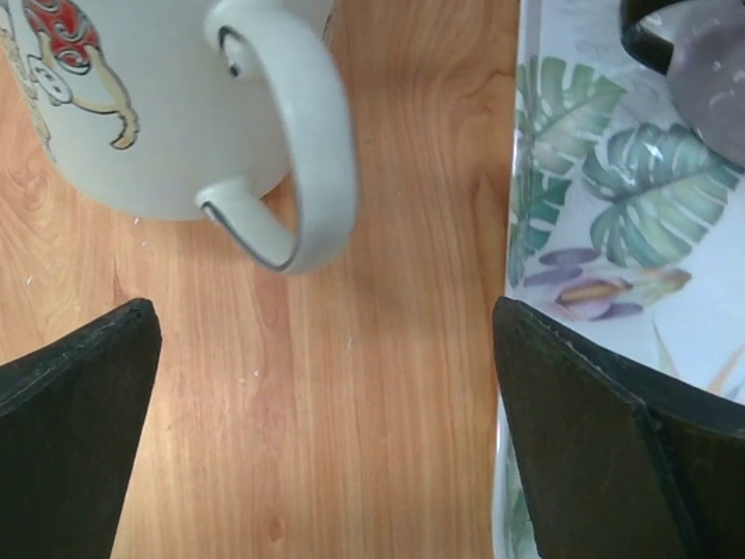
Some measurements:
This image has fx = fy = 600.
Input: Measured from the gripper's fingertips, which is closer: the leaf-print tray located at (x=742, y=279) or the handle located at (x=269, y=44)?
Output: the handle
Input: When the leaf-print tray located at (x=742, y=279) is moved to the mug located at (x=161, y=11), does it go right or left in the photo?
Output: left
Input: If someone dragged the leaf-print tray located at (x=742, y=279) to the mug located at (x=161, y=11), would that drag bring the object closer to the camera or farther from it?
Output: closer
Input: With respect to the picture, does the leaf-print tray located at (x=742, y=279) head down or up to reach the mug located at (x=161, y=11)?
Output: up
